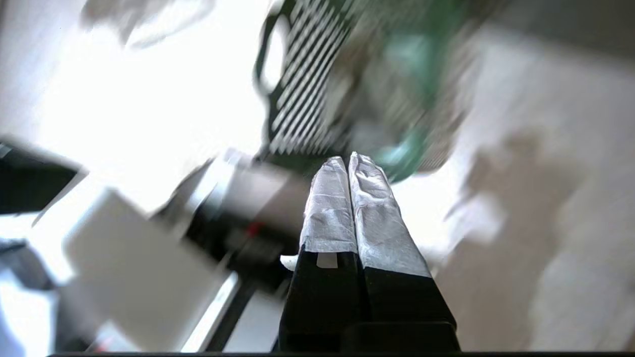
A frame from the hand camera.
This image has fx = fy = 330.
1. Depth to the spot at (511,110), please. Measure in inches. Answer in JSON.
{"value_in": 26.4}
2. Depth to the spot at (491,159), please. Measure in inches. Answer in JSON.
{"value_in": 27.3}
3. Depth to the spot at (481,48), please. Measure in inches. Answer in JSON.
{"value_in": 27.1}
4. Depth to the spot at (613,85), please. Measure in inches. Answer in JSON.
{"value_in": 23.7}
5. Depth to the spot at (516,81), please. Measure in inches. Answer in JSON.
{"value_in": 26.2}
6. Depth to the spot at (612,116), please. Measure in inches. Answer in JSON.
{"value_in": 23.9}
